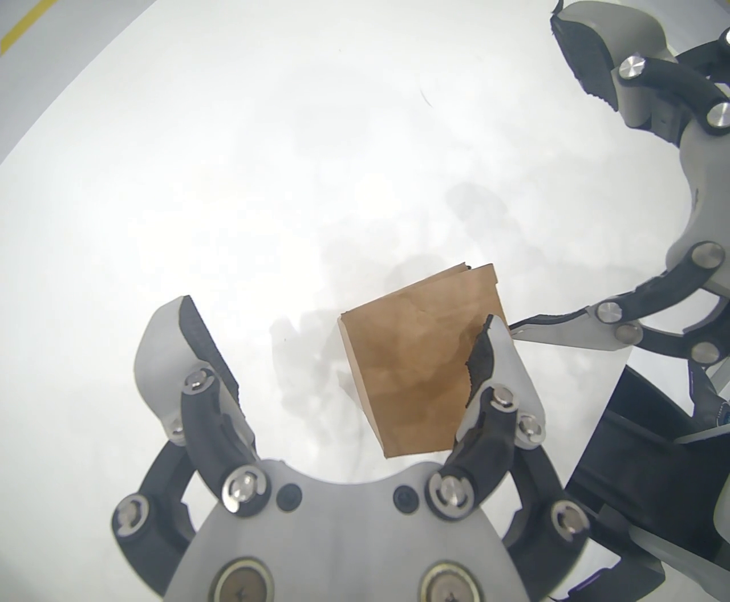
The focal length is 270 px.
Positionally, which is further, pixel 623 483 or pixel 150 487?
pixel 623 483

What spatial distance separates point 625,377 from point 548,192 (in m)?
0.487

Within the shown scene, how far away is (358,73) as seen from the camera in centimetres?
25.4

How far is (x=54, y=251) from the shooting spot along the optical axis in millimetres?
214

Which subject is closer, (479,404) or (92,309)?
(479,404)

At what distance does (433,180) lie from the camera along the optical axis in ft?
0.816

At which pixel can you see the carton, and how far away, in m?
(416, 371), 0.134 m

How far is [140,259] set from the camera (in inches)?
8.63

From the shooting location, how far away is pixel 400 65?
0.259 metres

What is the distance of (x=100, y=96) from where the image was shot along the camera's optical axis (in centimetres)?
22.9

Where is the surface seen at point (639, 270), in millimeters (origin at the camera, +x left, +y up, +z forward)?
(-295, 36, 257)

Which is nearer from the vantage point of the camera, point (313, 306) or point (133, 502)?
point (133, 502)

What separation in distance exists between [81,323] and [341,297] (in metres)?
0.214

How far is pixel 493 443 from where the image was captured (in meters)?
0.069

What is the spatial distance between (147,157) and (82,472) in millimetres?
266

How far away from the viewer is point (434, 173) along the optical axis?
0.249 m

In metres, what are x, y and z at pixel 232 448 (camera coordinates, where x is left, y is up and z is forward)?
(0.030, -0.037, 0.068)

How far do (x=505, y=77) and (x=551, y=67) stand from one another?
66 millimetres
